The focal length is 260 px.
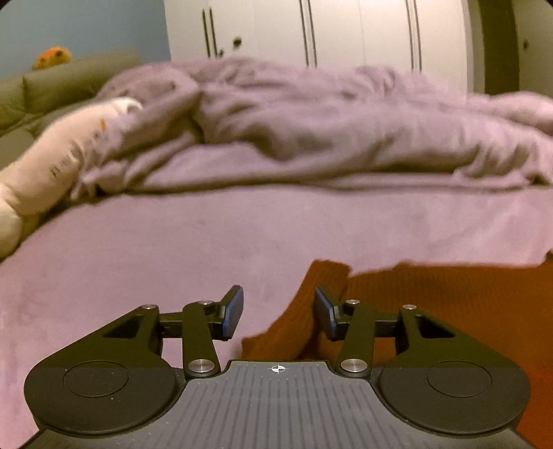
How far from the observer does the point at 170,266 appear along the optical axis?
269 millimetres

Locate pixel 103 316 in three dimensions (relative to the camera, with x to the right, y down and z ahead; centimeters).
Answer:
(-18.1, 9.1, 21.0)

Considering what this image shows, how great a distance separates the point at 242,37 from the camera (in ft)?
5.355

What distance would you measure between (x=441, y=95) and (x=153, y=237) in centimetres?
72.8

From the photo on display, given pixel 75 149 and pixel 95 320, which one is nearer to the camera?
pixel 95 320

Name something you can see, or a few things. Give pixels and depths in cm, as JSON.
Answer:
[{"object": "lilac bed sheet", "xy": [138, 269], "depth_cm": 26.9}]

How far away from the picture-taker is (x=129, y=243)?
317 millimetres

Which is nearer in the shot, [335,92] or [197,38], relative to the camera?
[335,92]

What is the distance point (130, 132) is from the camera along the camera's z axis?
42.1 cm

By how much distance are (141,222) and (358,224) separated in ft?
1.031

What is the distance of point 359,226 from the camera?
292 millimetres

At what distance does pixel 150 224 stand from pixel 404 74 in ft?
2.785

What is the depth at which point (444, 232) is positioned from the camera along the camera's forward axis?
0.257 metres

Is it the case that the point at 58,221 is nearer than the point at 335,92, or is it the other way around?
the point at 58,221

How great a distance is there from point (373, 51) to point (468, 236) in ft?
6.113

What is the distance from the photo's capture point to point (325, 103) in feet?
1.394

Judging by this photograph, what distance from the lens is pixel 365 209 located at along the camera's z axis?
321 mm

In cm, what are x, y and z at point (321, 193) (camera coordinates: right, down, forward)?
(6.2, -5.1, 36.7)
